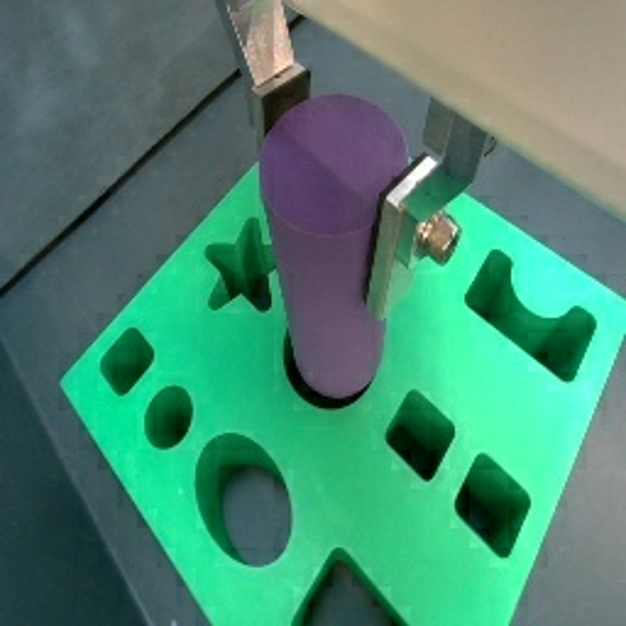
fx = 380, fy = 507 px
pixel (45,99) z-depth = 31 cm
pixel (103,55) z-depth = 33 cm
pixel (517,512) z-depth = 18 cm
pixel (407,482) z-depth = 18 cm
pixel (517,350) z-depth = 20 cm
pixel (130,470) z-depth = 19 cm
